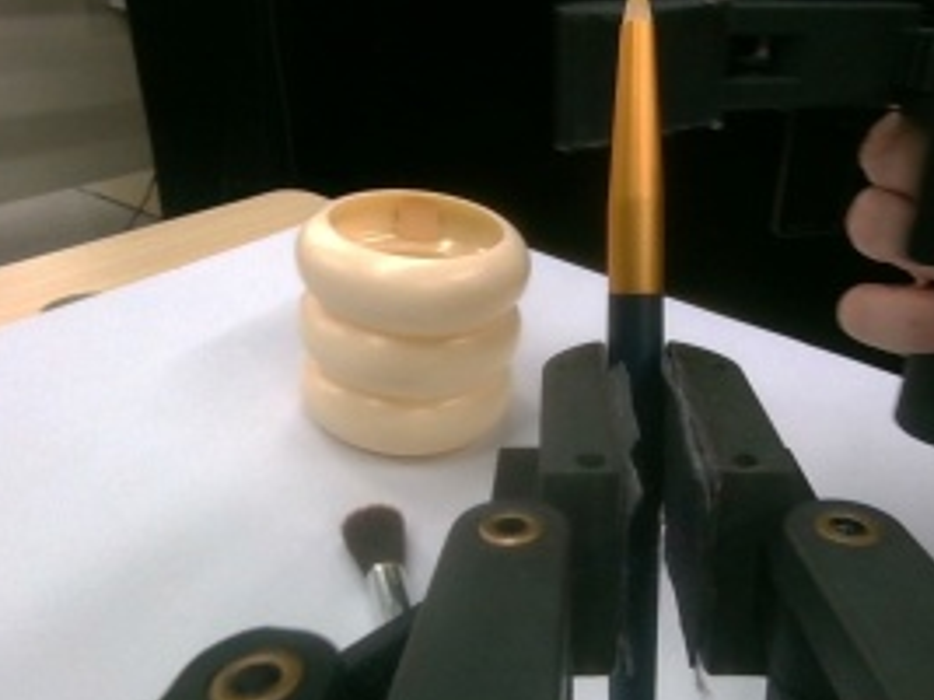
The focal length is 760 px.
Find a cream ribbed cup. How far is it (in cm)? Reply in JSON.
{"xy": [453, 260], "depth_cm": 31.1}
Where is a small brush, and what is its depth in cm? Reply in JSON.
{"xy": [376, 526], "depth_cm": 29.1}
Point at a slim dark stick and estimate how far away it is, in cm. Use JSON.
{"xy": [638, 334], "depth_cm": 9.0}
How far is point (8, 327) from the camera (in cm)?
38.9
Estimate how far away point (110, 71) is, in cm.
151.8
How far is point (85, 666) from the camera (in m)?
0.239
